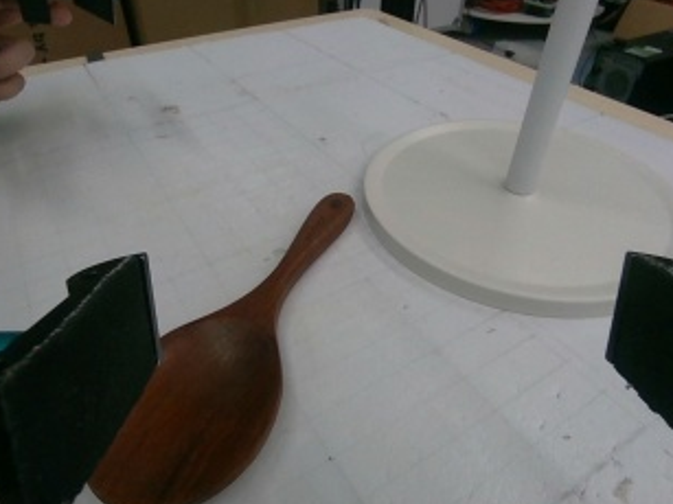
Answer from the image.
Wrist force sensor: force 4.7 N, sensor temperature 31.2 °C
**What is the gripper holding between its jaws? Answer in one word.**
Nothing

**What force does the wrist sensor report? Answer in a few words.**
4.7 N

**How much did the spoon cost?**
Can't tell from the photo.

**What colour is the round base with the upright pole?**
The round base is white.

**Along the viewing direction, how far away is the spot at (459, 391)?**
I'd say 20.7 cm.

